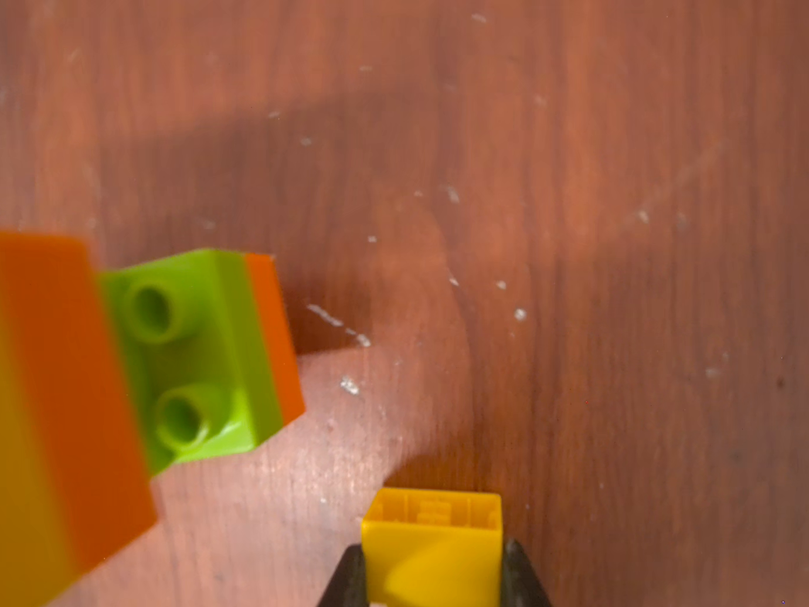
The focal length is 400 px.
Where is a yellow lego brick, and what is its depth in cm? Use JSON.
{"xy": [431, 532], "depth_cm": 8.2}
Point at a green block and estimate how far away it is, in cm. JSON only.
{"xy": [180, 305], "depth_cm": 5.7}
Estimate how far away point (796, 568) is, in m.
0.09
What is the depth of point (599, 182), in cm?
8.5
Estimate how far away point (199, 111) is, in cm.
9.4
